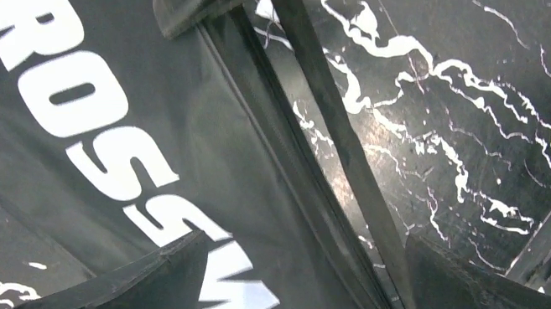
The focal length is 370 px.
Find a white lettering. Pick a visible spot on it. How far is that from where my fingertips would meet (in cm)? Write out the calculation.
Where the fingertips would meet: pixel (304, 241), depth ≈ 14.9 cm
White lettering: pixel (85, 114), depth ≈ 20.9 cm
Forward = object depth - fingertip depth = 20.9 - 14.9 = 6.0 cm
Right of the fingertips ≈ -12.8 cm
Down from the fingertips ≈ -6.6 cm
Straight-line distance = sqrt(forward^2 + right^2 + down^2) = sqrt(6.0^2 + (-12.8)^2 + (-6.6)^2) = 15.6 cm
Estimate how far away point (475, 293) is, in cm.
8.6
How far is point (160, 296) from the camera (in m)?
0.104
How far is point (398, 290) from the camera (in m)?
0.272
